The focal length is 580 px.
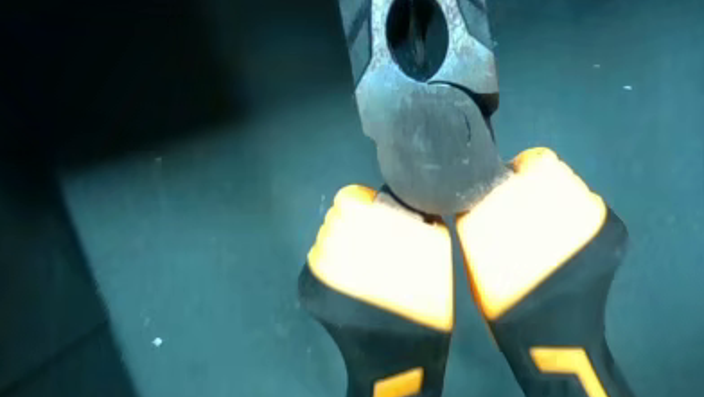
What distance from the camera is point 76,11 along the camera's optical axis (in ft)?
0.478

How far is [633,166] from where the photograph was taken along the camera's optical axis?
0.487 feet

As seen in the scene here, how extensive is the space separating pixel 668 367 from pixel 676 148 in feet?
0.192

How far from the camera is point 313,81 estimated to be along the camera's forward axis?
14.9 centimetres

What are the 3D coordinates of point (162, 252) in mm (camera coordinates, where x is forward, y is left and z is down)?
(151, 48, 14)

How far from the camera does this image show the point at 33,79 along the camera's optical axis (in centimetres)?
14.8

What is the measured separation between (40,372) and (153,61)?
7.6 centimetres

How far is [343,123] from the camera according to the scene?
149 millimetres

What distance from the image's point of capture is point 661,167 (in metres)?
0.148

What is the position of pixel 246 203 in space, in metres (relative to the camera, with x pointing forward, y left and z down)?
(0.150, 0.027, 0.002)

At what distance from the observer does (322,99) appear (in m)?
0.149

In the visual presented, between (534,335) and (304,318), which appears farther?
(304,318)

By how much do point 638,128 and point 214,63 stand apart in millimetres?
109

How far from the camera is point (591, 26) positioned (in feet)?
0.483

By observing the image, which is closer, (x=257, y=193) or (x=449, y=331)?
(x=449, y=331)

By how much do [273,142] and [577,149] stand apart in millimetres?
78

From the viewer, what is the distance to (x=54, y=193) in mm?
148

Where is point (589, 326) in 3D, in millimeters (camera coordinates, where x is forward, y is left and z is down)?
(69, -29, 16)

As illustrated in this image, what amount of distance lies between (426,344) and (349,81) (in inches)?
3.61

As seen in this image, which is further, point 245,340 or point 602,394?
point 245,340

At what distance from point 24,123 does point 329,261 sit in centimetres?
11.0
